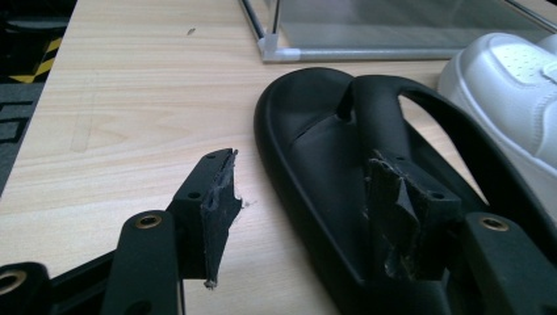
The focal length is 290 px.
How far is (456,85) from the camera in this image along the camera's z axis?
0.241 m

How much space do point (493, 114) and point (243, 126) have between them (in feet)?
0.610

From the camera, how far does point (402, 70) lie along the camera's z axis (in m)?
0.302

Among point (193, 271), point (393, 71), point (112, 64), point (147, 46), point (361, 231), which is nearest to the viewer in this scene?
point (193, 271)

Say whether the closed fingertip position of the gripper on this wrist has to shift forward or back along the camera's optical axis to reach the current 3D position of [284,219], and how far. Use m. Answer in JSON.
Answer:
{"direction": "forward", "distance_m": 0.054}

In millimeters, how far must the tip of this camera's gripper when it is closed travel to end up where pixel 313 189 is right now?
53

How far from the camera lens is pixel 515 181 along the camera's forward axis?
0.169 m

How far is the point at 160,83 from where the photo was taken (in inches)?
9.16

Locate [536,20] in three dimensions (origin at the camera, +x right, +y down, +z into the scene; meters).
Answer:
(0.418, -0.223, 0.460)

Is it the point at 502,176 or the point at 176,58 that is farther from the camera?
the point at 176,58

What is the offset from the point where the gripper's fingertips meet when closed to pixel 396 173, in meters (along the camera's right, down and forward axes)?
(0.026, -0.002, -0.027)

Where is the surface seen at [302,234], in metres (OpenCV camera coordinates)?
(0.013, 0.042, 0.155)

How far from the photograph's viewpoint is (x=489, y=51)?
9.11 inches

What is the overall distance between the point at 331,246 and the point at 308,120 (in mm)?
98

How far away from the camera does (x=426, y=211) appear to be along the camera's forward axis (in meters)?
0.072

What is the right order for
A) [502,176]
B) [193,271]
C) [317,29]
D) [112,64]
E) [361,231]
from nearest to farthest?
[193,271] < [361,231] < [502,176] < [112,64] < [317,29]

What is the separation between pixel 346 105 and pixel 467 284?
0.518 feet

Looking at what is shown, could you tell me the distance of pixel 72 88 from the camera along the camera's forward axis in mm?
215

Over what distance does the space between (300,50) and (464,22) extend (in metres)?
0.301

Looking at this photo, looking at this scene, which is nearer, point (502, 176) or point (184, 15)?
point (502, 176)

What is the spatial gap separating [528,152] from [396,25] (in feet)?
0.819

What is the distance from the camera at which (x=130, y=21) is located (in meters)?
0.290

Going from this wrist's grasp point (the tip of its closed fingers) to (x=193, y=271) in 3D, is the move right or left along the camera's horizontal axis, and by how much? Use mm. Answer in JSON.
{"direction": "left", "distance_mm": 32}

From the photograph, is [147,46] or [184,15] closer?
[147,46]

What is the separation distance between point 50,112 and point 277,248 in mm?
183

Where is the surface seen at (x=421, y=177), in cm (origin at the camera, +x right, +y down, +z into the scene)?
(4.2, 0.6, 8.3)

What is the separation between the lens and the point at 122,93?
0.718ft
